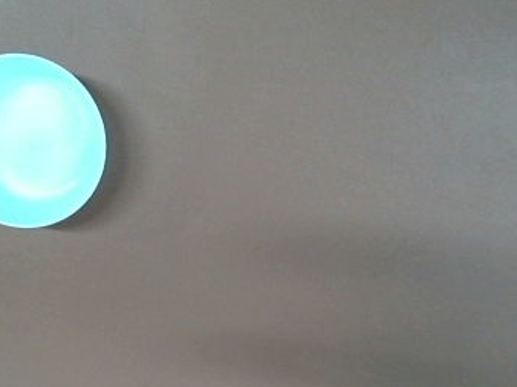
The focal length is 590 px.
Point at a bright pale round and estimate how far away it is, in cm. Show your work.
Location: (19, 126)
Opposite edges: (21, 54), (21, 227)
Span in the image = 227 - 54 = 173 px
Actual span ≈ 12.0 cm
Depth = focal length × actual span / span in the image = 590 × 12.0 / 173 = 40.9 cm
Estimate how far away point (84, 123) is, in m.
0.439
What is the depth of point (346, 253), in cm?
47.0
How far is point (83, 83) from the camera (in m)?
0.441
